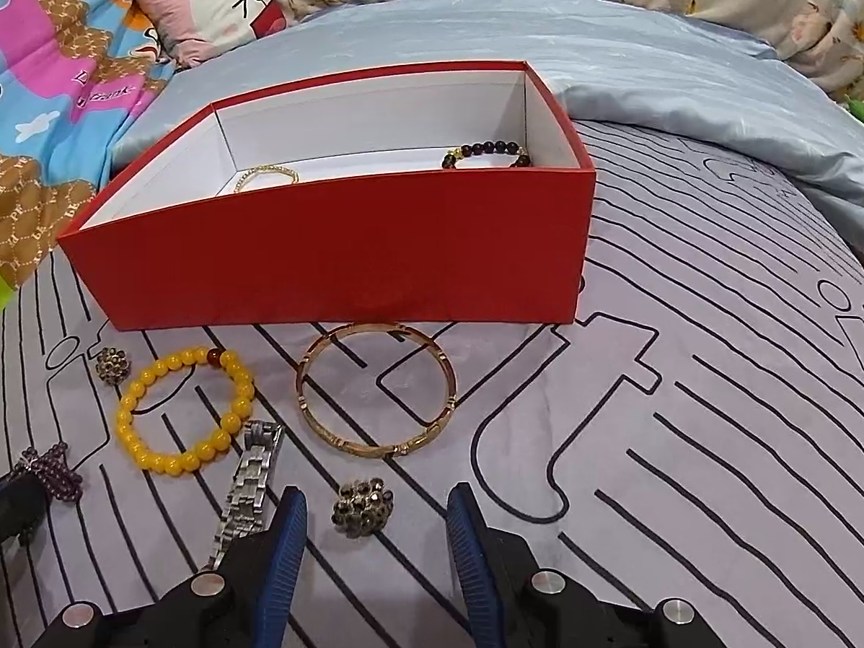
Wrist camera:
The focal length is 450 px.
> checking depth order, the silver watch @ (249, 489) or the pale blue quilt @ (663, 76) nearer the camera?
The silver watch
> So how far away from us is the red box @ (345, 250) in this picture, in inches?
About 6.0 inches
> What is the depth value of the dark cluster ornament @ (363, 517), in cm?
About 12.4 centimeters
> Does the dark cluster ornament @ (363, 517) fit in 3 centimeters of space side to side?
Yep
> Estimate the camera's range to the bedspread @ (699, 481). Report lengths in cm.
About 11.6 centimeters
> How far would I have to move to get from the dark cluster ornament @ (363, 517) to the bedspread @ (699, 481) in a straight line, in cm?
About 10.9 centimeters
